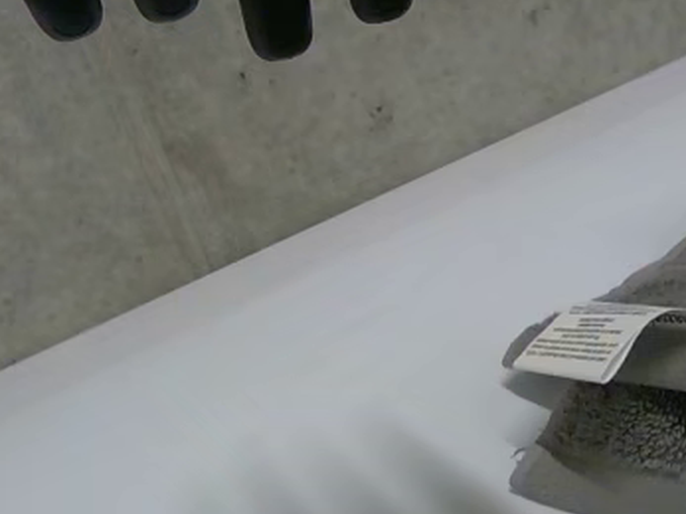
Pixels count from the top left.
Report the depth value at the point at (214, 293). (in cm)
64.0 cm, roughly.
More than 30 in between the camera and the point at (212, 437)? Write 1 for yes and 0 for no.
0
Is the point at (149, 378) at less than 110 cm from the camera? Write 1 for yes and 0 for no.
1
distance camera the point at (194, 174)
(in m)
Roughly 0.700 m.
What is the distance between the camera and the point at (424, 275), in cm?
Looks like 49.8 cm.
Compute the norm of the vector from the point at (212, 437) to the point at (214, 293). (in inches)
10.3 in or so.
